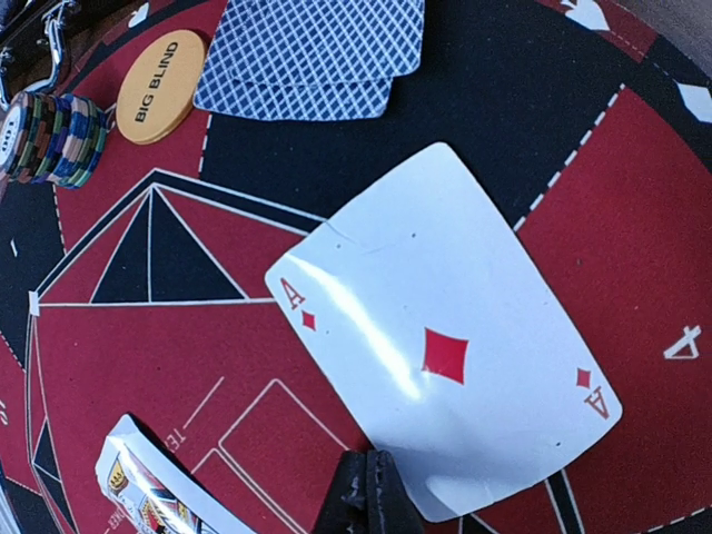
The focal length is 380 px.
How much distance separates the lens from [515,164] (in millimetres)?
87

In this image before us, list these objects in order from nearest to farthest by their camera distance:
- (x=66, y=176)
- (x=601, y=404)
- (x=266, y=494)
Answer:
(x=601, y=404) → (x=266, y=494) → (x=66, y=176)

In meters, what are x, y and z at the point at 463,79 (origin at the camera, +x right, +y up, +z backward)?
(0.028, 0.050, -0.091)

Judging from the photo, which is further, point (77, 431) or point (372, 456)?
point (77, 431)

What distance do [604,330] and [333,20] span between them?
114 mm

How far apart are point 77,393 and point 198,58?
151mm

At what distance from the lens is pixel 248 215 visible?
0.107 metres

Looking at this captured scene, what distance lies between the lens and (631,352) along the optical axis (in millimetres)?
76

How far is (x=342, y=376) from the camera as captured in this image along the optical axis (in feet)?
0.311

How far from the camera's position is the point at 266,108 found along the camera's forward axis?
0.104 metres

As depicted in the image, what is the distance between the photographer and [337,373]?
0.095 m

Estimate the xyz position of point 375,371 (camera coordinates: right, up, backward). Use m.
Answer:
(0.004, -0.027, -0.092)

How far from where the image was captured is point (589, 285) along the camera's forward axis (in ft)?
0.264

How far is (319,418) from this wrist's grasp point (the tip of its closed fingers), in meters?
0.019

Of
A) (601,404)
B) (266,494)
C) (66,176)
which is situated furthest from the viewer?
(66,176)

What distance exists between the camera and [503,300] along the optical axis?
0.278ft

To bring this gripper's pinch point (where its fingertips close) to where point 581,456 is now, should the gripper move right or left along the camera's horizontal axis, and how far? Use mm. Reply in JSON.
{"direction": "right", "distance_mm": 55}

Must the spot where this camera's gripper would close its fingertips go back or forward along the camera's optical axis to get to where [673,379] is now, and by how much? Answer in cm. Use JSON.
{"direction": "back", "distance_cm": 2.0}

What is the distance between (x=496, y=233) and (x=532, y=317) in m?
0.022

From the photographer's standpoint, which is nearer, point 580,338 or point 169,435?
point 580,338

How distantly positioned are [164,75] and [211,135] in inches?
1.55

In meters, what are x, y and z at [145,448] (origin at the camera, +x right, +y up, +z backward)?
(-0.080, -0.068, -0.112)

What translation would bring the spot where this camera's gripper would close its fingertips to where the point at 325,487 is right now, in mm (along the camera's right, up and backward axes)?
(-12, -10, -5)

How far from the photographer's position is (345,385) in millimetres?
94

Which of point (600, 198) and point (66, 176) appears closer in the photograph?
point (600, 198)

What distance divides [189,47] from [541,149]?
125 mm

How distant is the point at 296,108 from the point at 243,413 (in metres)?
0.092
